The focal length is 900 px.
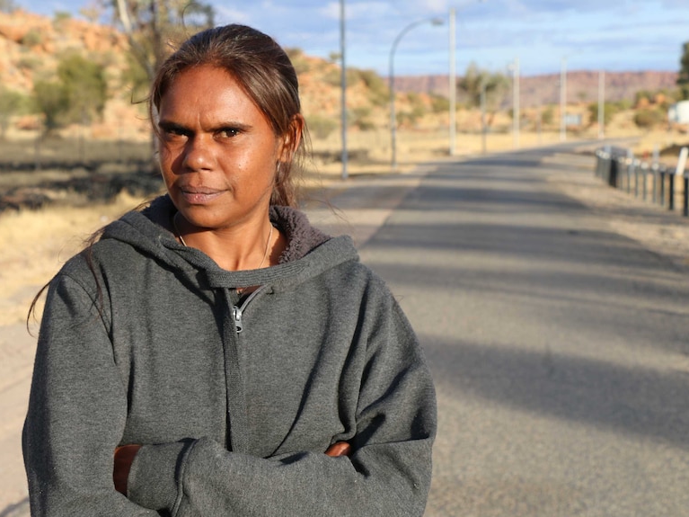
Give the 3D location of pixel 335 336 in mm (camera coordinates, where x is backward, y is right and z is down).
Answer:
(-1756, -18, 152)

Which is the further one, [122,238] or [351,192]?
[351,192]

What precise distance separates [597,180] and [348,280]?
28.9 metres

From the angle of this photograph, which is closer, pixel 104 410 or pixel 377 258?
pixel 104 410

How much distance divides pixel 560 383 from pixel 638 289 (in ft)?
12.2

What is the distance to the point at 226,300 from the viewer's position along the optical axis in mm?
1722

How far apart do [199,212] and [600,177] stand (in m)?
29.9

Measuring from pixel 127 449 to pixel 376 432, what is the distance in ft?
1.55

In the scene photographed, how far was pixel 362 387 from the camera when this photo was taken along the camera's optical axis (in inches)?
70.1

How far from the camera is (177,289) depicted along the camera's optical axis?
175cm

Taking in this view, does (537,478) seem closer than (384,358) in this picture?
No

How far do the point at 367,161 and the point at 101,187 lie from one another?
24281 mm

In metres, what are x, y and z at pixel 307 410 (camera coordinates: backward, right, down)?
(-1.72, -0.07, 0.29)

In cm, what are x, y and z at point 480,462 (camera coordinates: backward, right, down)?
(-463, 70, 105)

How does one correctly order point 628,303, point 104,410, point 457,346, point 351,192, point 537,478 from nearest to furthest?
point 104,410
point 537,478
point 457,346
point 628,303
point 351,192

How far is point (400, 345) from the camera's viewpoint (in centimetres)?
184

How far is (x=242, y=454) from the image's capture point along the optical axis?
5.28 feet

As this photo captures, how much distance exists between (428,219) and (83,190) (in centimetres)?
907

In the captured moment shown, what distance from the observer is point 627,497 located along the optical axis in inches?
165

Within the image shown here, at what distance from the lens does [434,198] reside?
857 inches

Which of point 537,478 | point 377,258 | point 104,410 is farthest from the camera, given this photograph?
point 377,258

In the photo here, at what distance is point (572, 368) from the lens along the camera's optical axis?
6350 millimetres

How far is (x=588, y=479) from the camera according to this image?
4.39m
